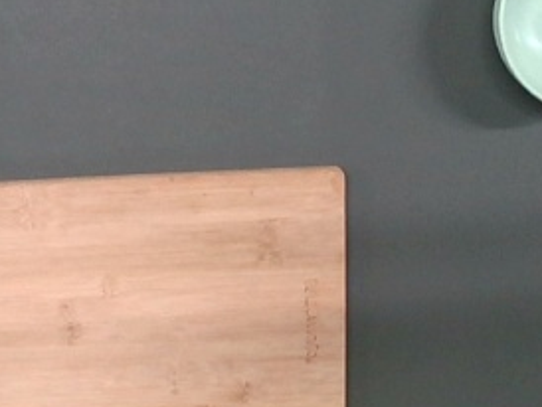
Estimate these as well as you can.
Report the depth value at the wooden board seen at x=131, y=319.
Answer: 0.587 m.
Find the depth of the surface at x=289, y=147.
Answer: 0.584 m.
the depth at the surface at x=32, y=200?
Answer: 0.558 m.
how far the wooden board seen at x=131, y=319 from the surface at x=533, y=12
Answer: 0.374 m.
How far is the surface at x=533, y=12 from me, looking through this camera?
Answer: 0.577 m.
